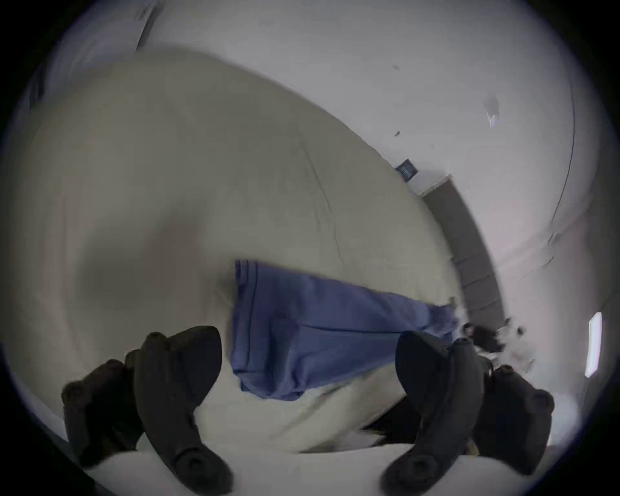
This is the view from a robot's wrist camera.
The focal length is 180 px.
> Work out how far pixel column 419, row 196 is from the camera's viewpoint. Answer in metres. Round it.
1.30 metres
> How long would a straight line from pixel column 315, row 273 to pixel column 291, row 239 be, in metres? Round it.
0.06 metres
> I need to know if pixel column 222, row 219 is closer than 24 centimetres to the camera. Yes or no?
yes
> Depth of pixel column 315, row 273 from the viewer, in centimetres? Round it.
24 centimetres
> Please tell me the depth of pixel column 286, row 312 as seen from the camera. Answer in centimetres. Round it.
19 centimetres
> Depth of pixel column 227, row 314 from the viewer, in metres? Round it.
0.15 metres
